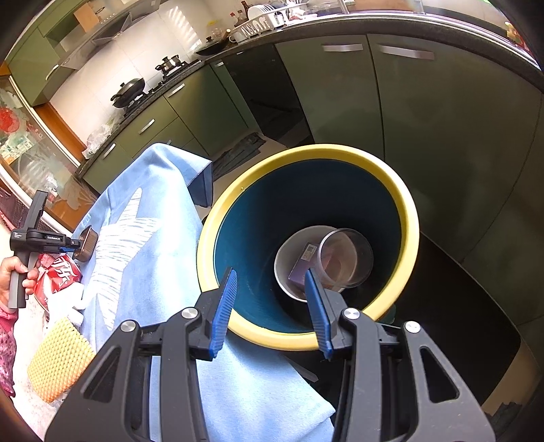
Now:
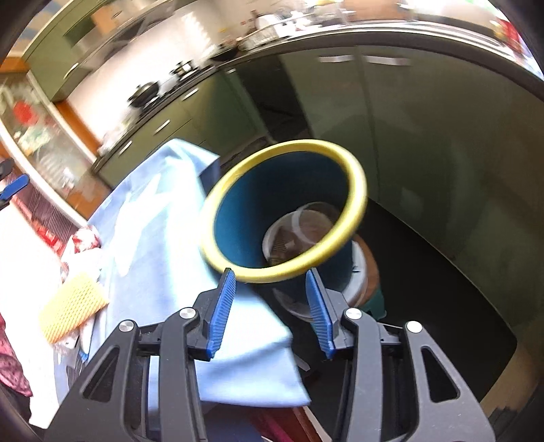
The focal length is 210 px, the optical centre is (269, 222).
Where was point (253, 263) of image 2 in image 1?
[262, 291]
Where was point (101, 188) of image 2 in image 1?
[86, 194]
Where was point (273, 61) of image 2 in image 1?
[265, 52]
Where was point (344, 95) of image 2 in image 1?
[350, 89]
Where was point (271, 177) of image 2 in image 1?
[281, 190]
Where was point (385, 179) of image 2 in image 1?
hidden
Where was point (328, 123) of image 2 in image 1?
[329, 118]
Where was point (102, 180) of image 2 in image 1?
[87, 185]
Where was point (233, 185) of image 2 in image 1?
[235, 202]
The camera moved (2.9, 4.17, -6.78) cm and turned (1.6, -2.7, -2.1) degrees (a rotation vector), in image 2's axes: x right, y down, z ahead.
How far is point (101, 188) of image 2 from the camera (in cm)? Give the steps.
Match in image 1: (86, 194)
Lens distortion: too large to triangulate
Depth by eye ≈ 121.5 cm
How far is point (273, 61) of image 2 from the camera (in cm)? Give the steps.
Match in image 1: (265, 52)
Lens distortion: too large to triangulate
Depth by eye ≈ 69.2 cm
